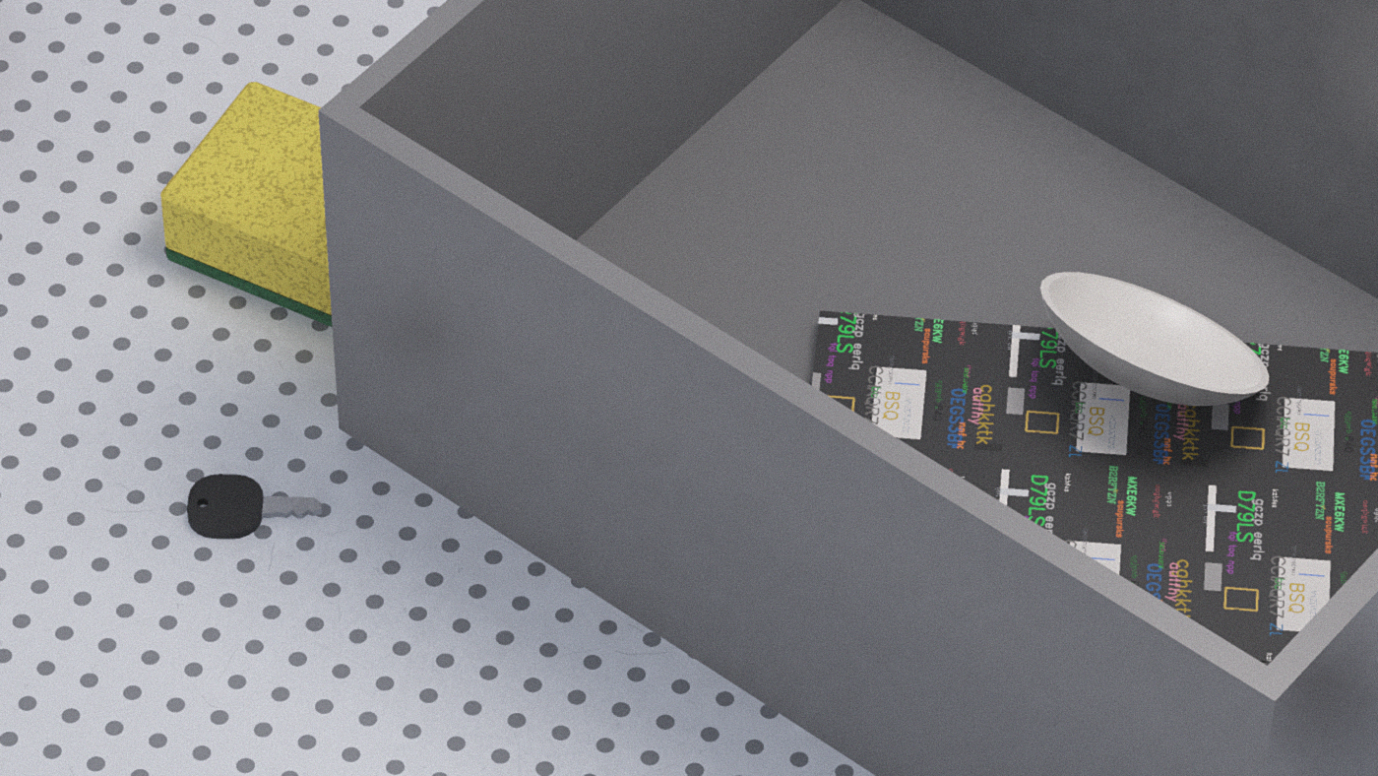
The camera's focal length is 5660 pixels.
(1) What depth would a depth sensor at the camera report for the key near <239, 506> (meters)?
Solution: Roughly 2.04 m.
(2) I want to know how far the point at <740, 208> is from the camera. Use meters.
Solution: Approximately 2.13 m.
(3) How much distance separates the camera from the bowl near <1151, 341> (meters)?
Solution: It's roughly 2.08 m from the lens.
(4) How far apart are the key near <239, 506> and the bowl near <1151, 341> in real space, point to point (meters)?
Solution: approx 0.34 m
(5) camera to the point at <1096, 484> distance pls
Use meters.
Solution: Its depth is about 2.04 m.
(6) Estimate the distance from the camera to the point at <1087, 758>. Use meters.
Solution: Its depth is about 1.87 m.
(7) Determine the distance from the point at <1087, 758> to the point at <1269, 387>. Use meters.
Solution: It's about 0.25 m.
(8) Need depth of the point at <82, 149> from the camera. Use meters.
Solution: About 2.16 m.
